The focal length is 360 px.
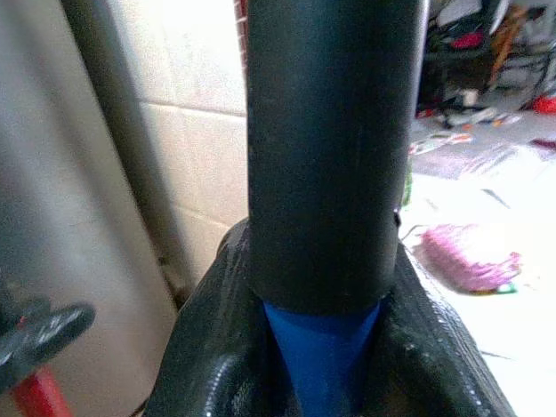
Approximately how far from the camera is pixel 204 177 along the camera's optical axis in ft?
2.399

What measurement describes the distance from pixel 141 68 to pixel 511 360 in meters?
1.131

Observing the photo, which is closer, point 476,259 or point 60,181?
point 60,181

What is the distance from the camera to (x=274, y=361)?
6.2 cm

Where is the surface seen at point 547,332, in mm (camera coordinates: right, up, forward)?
(743, -341, 1013)

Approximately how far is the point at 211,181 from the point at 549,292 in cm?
109.4

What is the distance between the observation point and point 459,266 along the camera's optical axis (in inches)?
44.39

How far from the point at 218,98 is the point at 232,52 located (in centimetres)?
8.7

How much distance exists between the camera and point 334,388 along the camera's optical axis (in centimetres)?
6.3

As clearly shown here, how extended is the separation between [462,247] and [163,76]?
3.290 feet

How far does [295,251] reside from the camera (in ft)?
0.183

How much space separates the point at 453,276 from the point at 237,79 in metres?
0.974

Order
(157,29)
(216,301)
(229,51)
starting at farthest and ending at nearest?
(157,29)
(229,51)
(216,301)

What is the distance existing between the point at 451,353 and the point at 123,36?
0.788m

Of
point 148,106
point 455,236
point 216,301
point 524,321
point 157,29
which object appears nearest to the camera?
point 216,301

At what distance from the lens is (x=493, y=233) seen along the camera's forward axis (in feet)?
3.934

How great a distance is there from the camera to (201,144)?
2.246ft

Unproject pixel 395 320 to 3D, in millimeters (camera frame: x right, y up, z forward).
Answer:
(19, -18, 60)

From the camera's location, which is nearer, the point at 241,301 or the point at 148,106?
the point at 241,301

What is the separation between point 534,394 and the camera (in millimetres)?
884

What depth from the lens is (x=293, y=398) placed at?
6.3cm

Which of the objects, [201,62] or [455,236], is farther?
[455,236]

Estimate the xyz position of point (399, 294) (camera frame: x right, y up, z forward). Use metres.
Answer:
(0.021, -0.015, 0.064)
